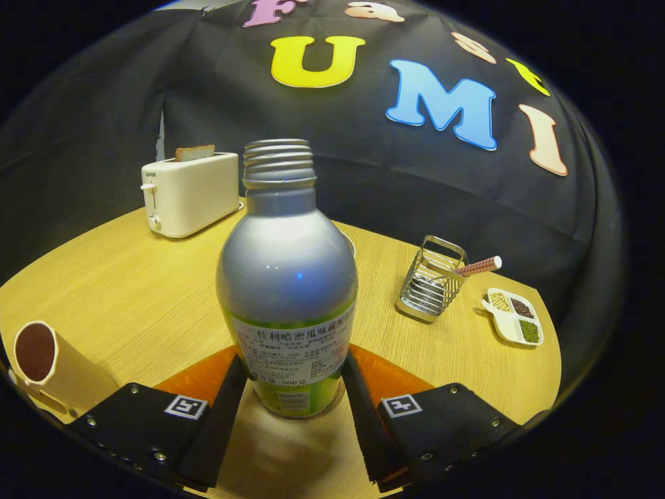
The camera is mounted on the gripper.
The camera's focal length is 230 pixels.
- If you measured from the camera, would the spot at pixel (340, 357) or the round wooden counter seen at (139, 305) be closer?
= spot at pixel (340, 357)
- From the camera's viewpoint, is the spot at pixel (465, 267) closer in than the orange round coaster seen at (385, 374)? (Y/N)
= N
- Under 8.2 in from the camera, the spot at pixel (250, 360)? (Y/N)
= Y
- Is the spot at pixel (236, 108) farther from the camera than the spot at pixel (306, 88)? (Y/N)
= Y
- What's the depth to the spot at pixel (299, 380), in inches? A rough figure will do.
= 4
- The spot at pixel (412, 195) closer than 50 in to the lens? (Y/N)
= Y
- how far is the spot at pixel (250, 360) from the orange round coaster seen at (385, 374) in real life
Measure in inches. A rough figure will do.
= 3
